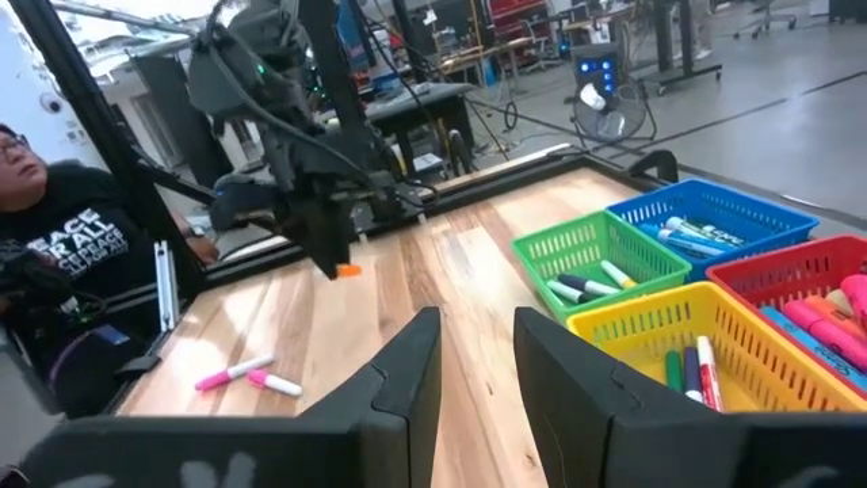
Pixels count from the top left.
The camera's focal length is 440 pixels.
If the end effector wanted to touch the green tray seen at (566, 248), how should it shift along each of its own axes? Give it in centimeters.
Right 13 centimeters, then down 12 centimeters, then forward 36 centimeters.
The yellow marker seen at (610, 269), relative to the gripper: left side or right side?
Right.
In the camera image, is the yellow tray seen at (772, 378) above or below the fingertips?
Below.
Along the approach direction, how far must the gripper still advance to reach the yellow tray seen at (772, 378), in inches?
5 inches.
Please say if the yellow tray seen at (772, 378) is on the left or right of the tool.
Right.
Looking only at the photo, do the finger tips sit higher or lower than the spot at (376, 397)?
Higher.
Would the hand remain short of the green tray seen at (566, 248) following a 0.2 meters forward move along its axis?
Yes.
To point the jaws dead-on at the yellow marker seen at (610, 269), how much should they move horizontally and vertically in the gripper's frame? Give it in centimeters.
Right 17 centimeters, then down 13 centimeters.
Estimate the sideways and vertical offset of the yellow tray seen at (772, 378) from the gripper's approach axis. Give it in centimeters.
Right 20 centimeters, then down 12 centimeters.
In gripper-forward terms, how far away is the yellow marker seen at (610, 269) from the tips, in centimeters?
32 centimeters.
